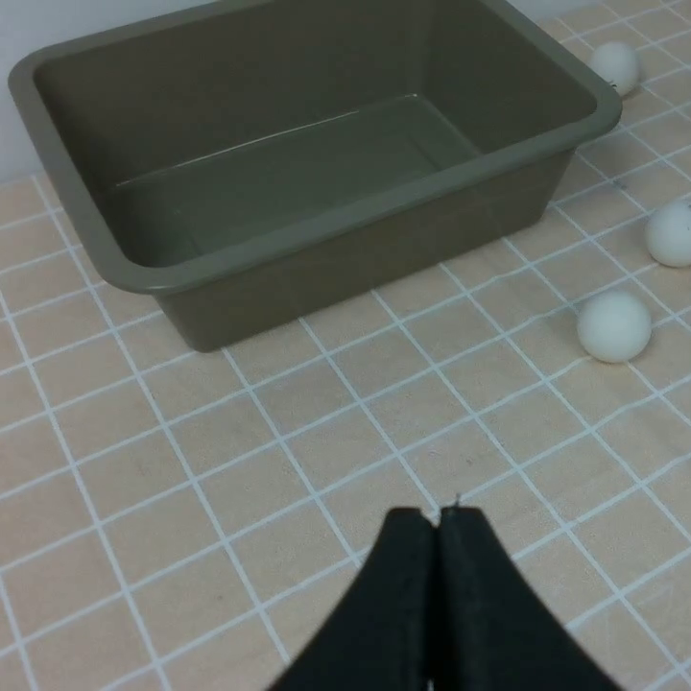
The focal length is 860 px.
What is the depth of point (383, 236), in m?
0.474
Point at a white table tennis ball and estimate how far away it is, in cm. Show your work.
Pixel: (615, 318)
Opposite edges: (577, 326), (651, 326)
Size in the image = 651 - 577 = 74 px
True size ~ 4.0 cm
Distance = focal length * true size / size in the image = 860 * 4.0 / 74 = 46.5 cm
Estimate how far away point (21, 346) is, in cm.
49.5
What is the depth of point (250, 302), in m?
0.464
